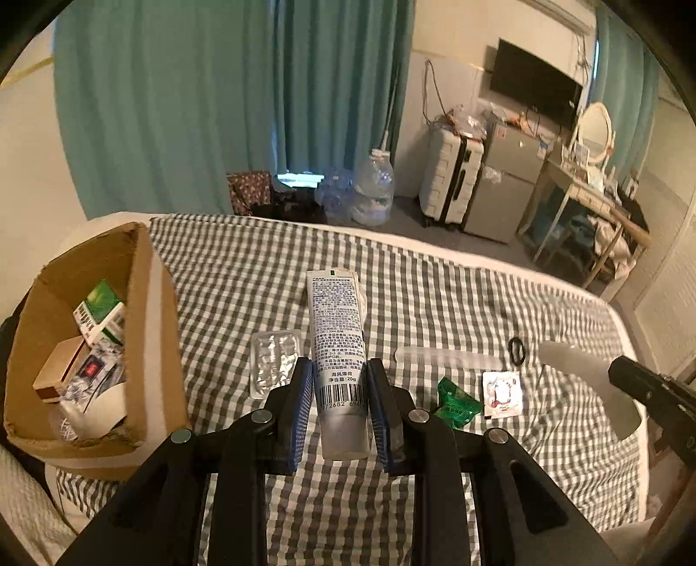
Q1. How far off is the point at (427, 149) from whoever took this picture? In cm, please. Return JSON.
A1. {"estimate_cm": 159.4}

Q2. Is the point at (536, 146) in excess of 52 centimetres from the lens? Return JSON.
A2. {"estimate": true}

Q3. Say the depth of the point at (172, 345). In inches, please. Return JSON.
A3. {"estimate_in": 10.4}

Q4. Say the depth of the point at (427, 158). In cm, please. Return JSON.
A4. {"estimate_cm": 150.7}

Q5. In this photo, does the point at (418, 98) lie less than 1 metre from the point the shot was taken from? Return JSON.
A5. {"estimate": false}

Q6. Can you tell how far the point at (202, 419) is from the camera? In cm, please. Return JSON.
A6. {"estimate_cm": 26.1}

